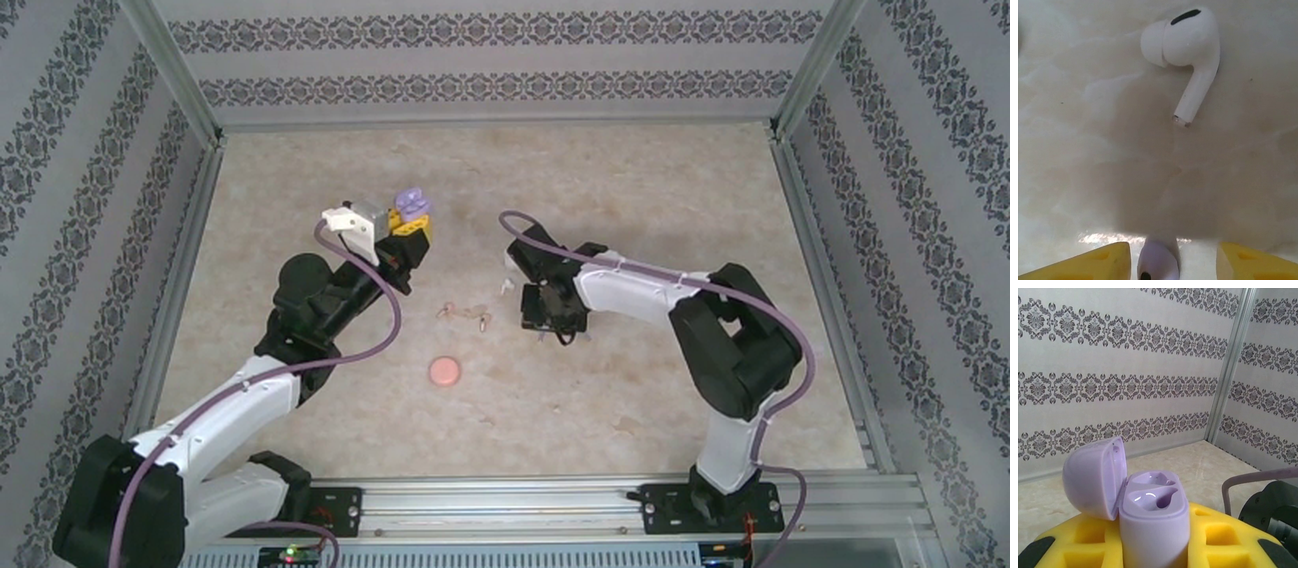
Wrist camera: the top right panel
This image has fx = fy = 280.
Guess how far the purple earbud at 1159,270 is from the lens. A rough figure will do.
10 centimetres

